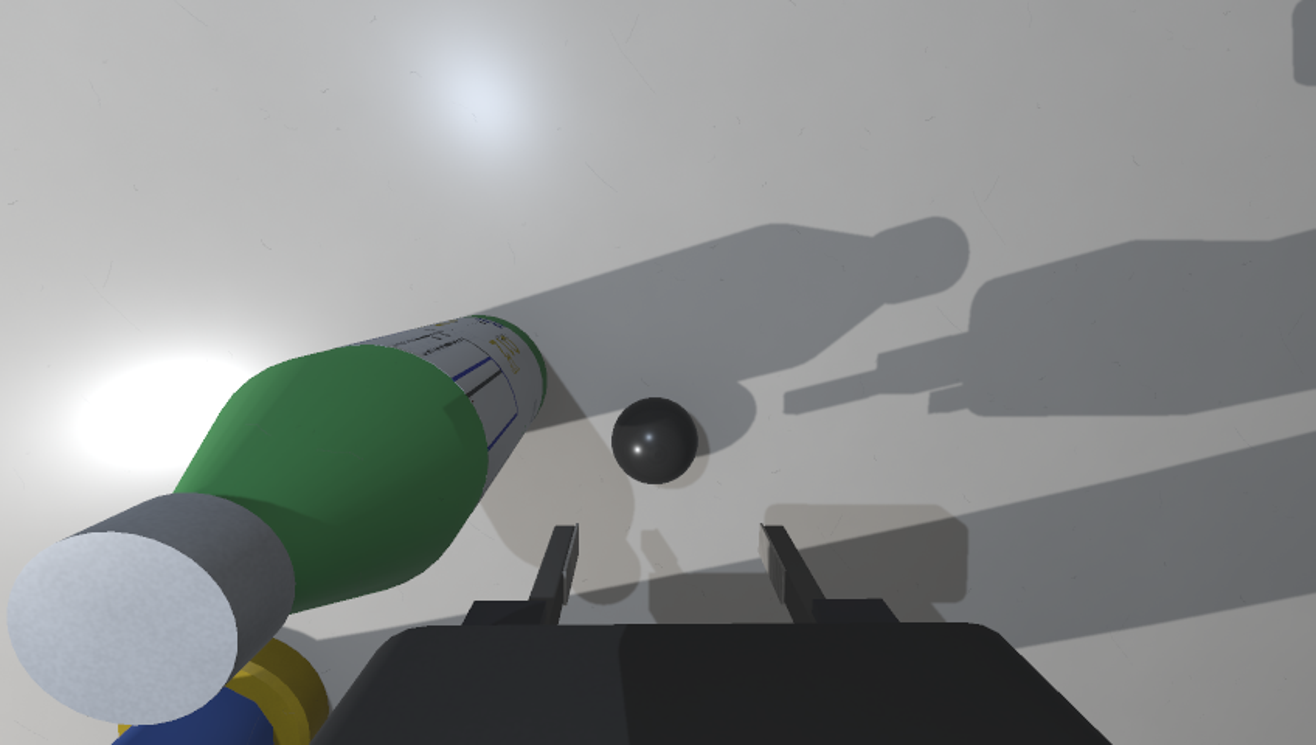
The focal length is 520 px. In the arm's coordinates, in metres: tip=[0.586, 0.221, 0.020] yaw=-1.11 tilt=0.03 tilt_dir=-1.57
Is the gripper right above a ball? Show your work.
Ball: at (654, 441)
Where the gripper would land: (659, 476)
Offset right in the picture ≈ -0.003 m
Offset up in the picture ≈ 0.017 m
Picture right, in the arm's axes = (cos(yaw), sin(yaw)) = (cos(-1.11), sin(-1.11)) = (0.445, -0.896)
Picture up, in the arm's axes = (-sin(yaw), cos(yaw)) = (0.896, 0.445)
Move = offset right · picture right + offset up · picture up = -0.003 · (0.445, -0.896) + 0.017 · (0.896, 0.445) = (0.014, 0.010) m
New position = tip + move = (0.586, 0.221) + (0.014, 0.010) = (0.600, 0.231) m
Distance to move = √(0.014² + 0.010²) = 0.017 m
Lined up (within 0.02 m)? 0.017 < 0.02, so yes
